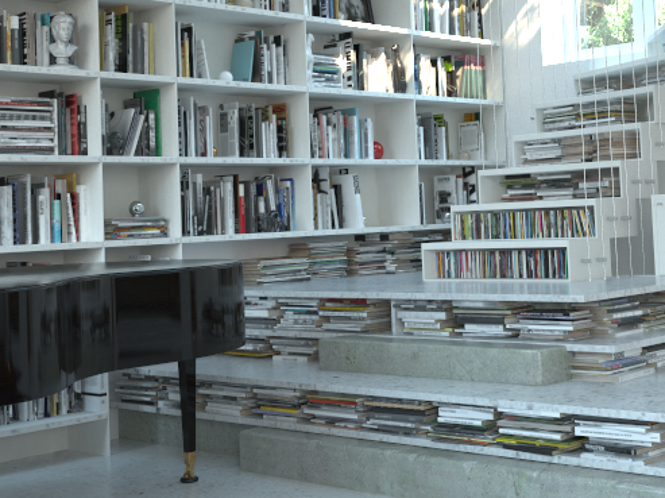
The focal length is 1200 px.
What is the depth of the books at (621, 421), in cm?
374.0
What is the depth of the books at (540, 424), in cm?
394.7
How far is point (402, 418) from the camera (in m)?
4.340
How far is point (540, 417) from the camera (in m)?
3.959
